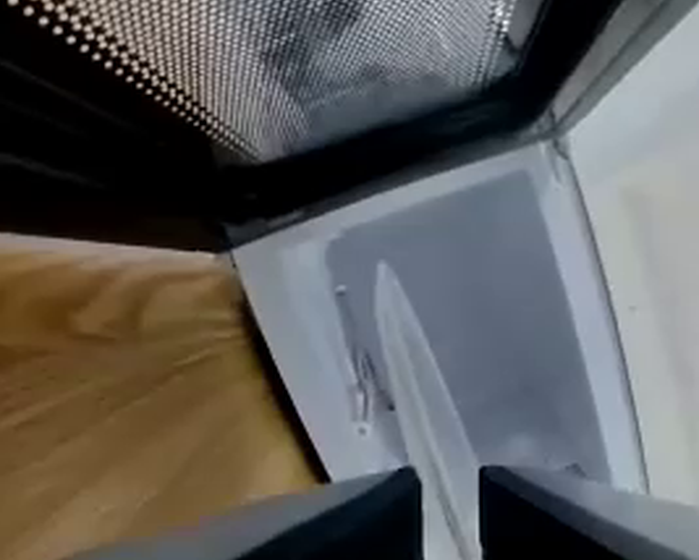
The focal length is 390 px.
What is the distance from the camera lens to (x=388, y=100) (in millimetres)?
148

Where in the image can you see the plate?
(417, 404)

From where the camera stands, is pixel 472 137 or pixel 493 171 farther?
pixel 493 171

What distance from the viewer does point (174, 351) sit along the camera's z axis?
203 millimetres

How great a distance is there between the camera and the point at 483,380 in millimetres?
261

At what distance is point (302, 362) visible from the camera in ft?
0.875

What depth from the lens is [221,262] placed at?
273 mm

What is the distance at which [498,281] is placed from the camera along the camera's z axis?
0.247 meters

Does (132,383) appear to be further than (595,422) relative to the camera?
No

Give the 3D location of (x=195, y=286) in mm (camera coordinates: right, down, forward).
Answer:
(-93, 4, 238)

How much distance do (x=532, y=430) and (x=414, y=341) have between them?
116 mm

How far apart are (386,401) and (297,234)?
0.130 m

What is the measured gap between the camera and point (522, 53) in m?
0.131

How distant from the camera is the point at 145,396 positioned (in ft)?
0.566

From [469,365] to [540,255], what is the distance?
9.1cm

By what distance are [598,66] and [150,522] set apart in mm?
260

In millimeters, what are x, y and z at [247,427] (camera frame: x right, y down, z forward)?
(-65, 90, 240)
